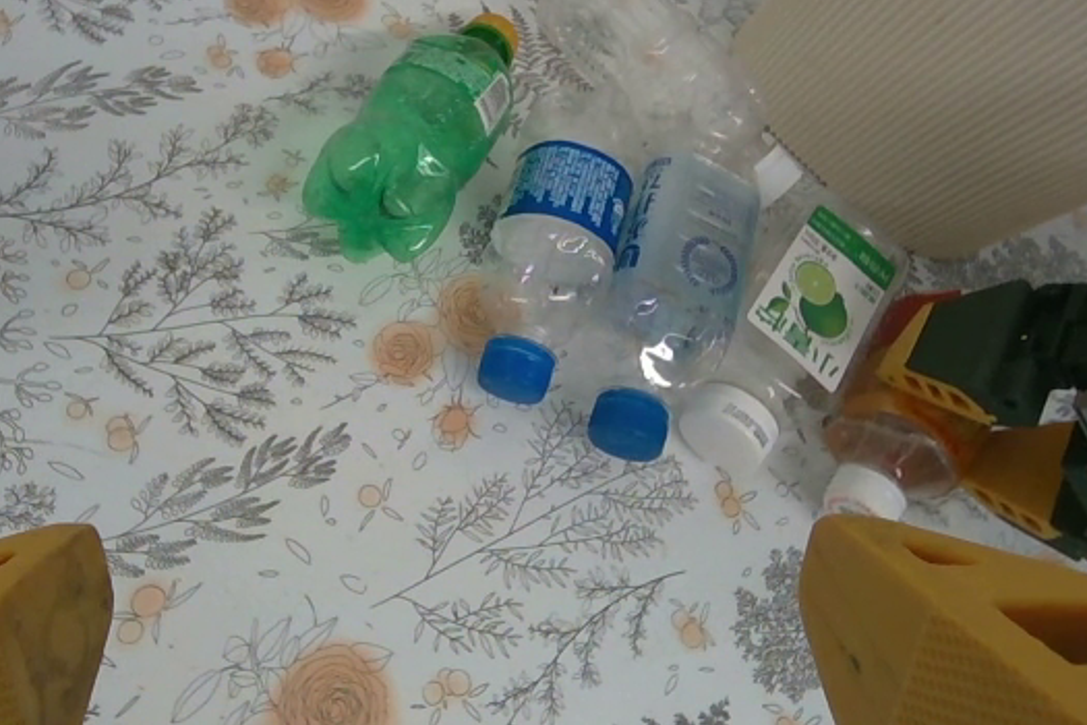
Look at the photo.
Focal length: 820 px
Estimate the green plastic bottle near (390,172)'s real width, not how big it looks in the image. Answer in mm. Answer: Side to side, the width of the green plastic bottle near (390,172) is about 55 mm.
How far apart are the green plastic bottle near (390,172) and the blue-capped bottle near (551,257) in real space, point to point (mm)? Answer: Between the green plastic bottle near (390,172) and the blue-capped bottle near (551,257), the distance is 80 mm.
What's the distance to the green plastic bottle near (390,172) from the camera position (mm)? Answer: The z-distance from the camera to the green plastic bottle near (390,172) is 324 mm.
